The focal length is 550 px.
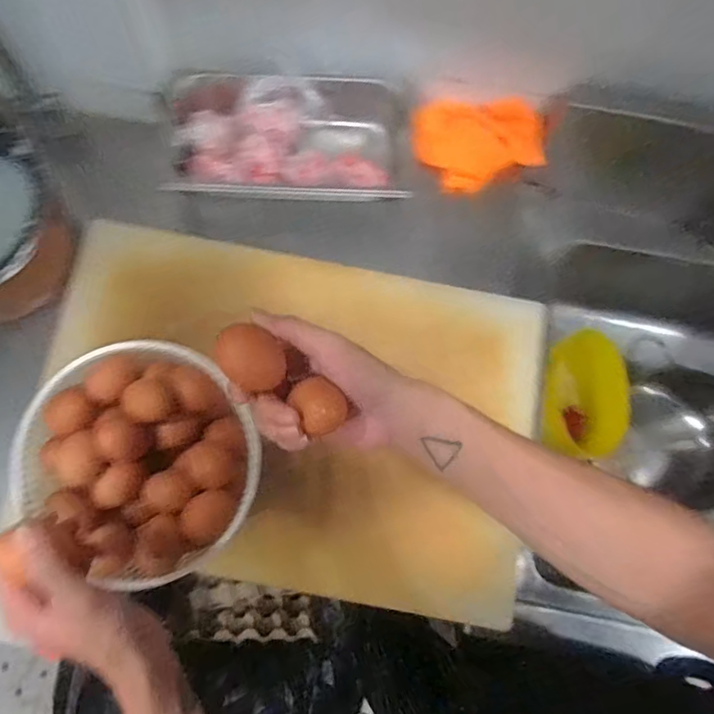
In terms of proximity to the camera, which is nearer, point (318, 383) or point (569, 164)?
point (318, 383)

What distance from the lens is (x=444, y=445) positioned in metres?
0.418

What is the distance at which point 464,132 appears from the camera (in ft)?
2.450

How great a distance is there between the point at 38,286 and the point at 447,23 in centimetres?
62.3

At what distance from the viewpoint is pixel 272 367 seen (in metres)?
0.397

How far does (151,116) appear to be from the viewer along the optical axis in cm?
71.2

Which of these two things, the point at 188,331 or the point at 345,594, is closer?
the point at 345,594

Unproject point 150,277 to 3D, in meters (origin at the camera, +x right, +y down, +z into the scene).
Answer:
(-0.273, -0.104, 0.707)

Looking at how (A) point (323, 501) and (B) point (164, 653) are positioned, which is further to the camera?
(A) point (323, 501)

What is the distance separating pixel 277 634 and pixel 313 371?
705 mm

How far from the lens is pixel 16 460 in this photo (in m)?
0.504

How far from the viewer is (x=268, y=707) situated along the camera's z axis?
0.845 m

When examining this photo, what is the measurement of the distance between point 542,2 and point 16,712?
1766 millimetres

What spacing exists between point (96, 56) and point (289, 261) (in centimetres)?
33.0

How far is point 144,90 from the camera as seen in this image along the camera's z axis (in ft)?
2.249

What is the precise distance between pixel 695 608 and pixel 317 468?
370 millimetres

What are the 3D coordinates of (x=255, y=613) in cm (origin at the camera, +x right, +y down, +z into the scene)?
(-18.6, 46.6, 97.4)

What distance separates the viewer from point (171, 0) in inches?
26.56

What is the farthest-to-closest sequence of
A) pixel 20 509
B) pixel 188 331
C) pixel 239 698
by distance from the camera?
pixel 239 698 → pixel 188 331 → pixel 20 509

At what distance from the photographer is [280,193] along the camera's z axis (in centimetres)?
72.2

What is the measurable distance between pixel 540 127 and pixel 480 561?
0.562m

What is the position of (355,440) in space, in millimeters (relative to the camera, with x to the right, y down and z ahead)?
(-3, 65, 430)

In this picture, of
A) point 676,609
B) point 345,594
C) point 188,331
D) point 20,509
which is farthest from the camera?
point 188,331
